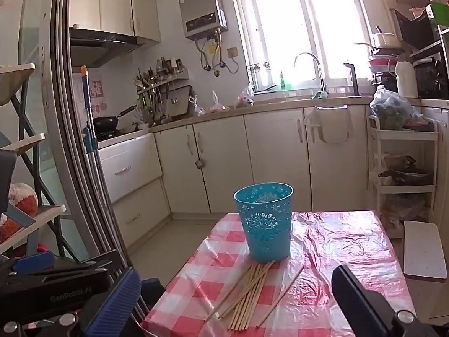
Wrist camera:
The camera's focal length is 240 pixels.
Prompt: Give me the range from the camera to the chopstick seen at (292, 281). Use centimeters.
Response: I'd estimate 45.3 cm.

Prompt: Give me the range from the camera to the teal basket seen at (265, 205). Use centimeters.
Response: I'd estimate 46.6 cm.

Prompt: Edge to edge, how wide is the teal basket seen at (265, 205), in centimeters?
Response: That'd be about 10.5 cm.

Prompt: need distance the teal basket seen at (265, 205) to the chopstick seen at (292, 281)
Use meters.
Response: Best guess: 0.166 m.

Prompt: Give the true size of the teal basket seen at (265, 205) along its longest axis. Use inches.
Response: Estimated 7.4 in.

